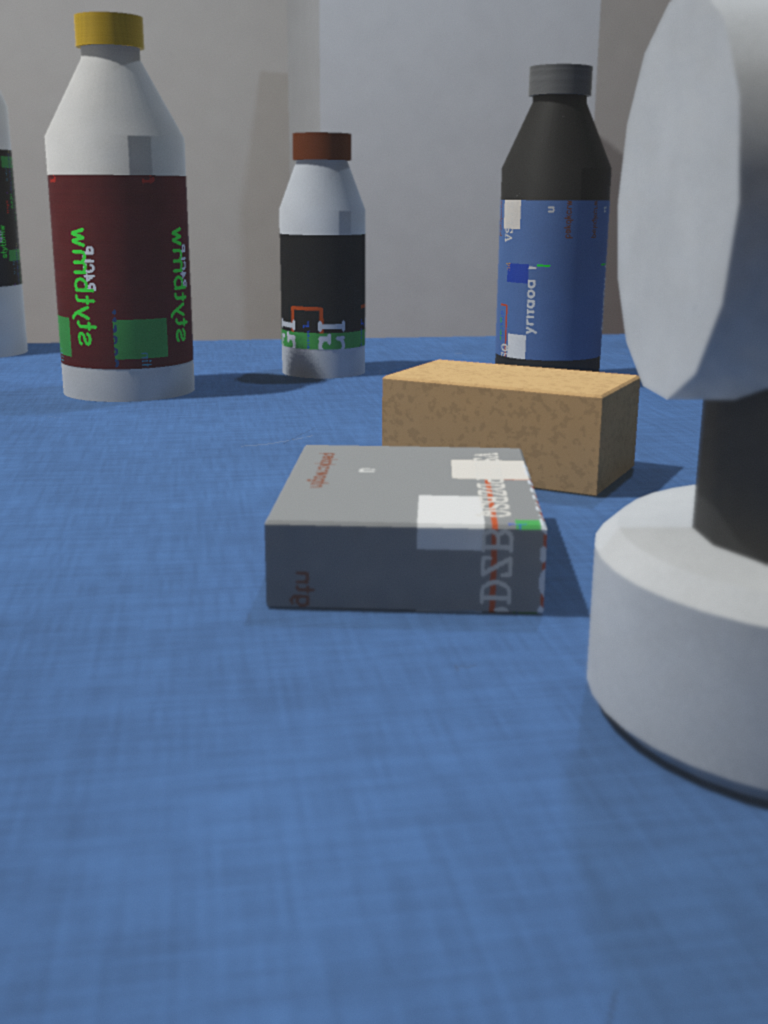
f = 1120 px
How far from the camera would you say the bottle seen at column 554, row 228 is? 528 mm
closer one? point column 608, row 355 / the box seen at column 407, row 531 The box seen at column 407, row 531
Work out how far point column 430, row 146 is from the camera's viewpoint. 1946 mm
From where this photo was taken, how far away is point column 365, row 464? 309 mm
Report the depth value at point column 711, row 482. 196 mm
